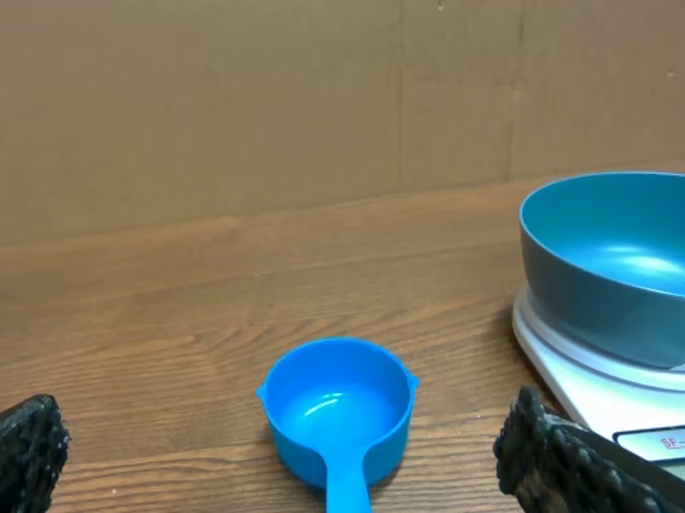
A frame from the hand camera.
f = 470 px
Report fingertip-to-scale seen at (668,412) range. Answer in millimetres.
273 millimeters

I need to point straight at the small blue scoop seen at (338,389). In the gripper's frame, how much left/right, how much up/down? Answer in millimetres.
Right: 32 millimeters, then down: 144 millimeters

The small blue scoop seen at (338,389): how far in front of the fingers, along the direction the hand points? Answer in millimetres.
170 millimeters

